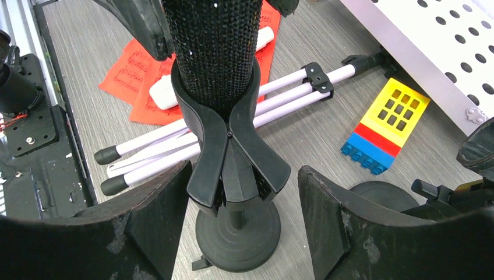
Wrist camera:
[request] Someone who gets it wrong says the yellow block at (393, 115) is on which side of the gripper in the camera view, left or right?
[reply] left
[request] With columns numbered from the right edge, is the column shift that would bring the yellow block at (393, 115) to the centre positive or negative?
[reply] positive
